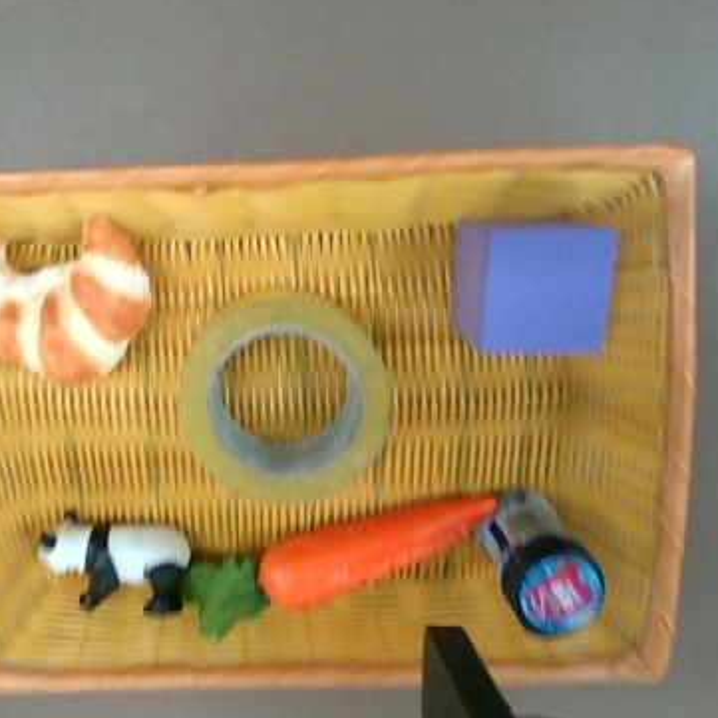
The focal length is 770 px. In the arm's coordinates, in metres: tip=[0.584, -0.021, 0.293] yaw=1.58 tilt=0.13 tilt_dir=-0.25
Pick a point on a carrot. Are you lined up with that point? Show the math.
Carrot: at (378, 553)
Where the gripper would land: (243, 381)
Error right in the image ≈ 0.076 m
Error up in the image ≈ -0.096 m
Image right, in the arm's axes = (cos(yaw), sin(yaw)) = (cos(1.58), sin(1.58)) = (-0.009, 1.000)
Image up, in the arm's axes = (-sin(yaw), cos(yaw)) = (-1.000, -0.009)
Move = error right × image right + error up × image up = 0.076 × (-0.009, 1.000) + (-0.096) × (-1.000, -0.009) = (0.095, 0.077) m
Target = tip + move = (0.584, -0.021) + (0.095, 0.077) = (0.679, 0.056) m
Length of the move = √(0.095² + 0.077²) = 0.122 m
Lined up (within 0.02 m)? 0.122 ≥ 0.02, so no
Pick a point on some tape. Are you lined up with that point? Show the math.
Tape: at (283, 394)
Where the gripper would land: (243, 381)
Error right in the image ≈ 0.023 m
Error up in the image ≈ -0.008 m
Image right, in the arm's axes = (cos(yaw), sin(yaw)) = (cos(1.58), sin(1.58)) = (-0.009, 1.000)
Image up, in the arm's axes = (-sin(yaw), cos(yaw)) = (-1.000, -0.009)
Move = error right × image right + error up × image up = 0.023 × (-0.009, 1.000) + (-0.008) × (-1.000, -0.009) = (0.008, 0.023) m
Target = tip + move = (0.584, -0.021) + (0.008, 0.023) = (0.592, 0.002) m
Length of the move = √(0.008² + 0.023²) = 0.024 m
Lined up (within 0.02 m)? 0.024 ≥ 0.02, so no
